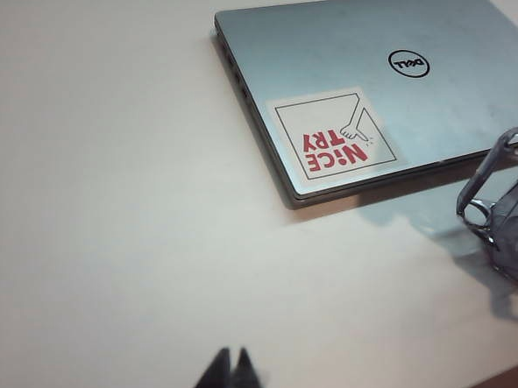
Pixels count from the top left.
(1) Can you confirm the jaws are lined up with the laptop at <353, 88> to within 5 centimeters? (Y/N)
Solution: N.
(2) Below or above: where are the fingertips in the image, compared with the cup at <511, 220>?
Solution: Below.
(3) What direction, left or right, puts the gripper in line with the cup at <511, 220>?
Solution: Right.
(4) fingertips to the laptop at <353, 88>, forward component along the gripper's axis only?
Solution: 29.5 centimeters.
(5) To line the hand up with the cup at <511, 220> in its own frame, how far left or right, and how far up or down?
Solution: Right by 16.6 centimeters; down by 5.9 centimeters.
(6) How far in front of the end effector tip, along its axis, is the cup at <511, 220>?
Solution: 16.5 centimeters.
